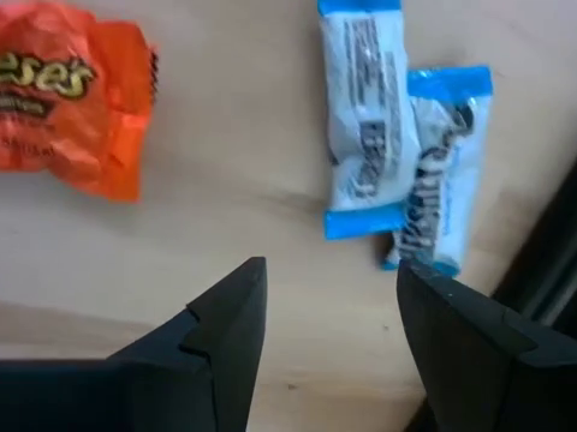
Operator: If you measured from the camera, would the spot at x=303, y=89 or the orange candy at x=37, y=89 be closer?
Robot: the orange candy at x=37, y=89
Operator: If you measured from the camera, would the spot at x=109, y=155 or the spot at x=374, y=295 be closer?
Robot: the spot at x=109, y=155
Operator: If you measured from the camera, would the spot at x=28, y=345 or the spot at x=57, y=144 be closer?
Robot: the spot at x=57, y=144
